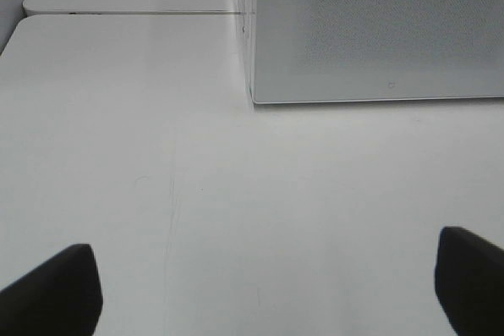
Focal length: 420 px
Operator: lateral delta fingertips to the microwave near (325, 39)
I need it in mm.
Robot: Best guess: 68 mm right.
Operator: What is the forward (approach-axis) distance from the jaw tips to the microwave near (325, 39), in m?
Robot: The microwave near (325, 39): 0.375 m.
